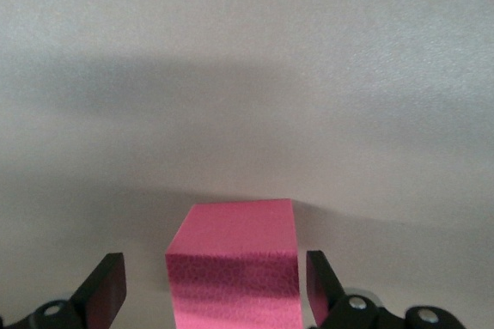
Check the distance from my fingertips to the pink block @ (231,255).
2.3 centimetres

